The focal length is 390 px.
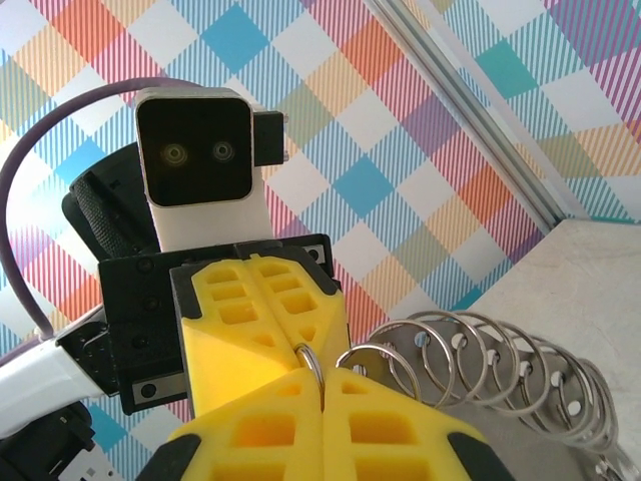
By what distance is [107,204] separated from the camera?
21.0 centimetres

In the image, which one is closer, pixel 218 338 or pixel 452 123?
pixel 218 338

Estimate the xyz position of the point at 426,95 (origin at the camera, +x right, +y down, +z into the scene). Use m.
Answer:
(0.208, -0.276, 0.740)

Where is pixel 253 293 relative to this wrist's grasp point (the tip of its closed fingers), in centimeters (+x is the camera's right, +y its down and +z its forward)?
(-2.2, -1.8, 3.5)

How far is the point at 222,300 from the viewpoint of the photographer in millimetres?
130

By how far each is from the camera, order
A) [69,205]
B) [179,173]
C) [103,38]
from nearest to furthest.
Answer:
[179,173]
[69,205]
[103,38]

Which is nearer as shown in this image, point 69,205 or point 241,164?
point 241,164

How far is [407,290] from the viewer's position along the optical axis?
78.3 centimetres

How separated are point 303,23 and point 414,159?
0.32 metres

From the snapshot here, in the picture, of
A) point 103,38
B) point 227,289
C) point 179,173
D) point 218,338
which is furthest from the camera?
point 103,38

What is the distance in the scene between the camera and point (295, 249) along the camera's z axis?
162 mm

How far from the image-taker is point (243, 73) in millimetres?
699

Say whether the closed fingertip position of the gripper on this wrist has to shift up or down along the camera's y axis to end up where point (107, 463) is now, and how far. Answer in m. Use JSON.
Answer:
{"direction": "down", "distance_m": 0.210}

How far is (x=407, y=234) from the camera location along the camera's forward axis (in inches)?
30.27

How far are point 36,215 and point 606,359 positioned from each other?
0.89 metres

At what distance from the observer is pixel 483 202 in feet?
2.56

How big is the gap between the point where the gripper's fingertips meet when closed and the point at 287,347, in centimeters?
1.5

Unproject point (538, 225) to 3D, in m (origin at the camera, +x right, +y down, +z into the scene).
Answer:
(0.453, -0.032, 0.796)

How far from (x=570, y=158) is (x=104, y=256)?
68.9cm

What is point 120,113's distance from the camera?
2.250ft

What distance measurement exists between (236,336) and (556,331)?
1.867 ft

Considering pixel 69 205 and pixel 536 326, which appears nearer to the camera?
pixel 69 205

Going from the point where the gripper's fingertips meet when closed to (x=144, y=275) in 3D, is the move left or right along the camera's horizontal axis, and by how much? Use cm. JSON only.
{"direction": "left", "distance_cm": 6.8}

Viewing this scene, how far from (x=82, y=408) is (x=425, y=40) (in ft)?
2.48

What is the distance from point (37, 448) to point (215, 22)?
0.67m

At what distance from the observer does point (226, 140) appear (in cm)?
15.6

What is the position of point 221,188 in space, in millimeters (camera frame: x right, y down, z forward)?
(-39, -22, 164)
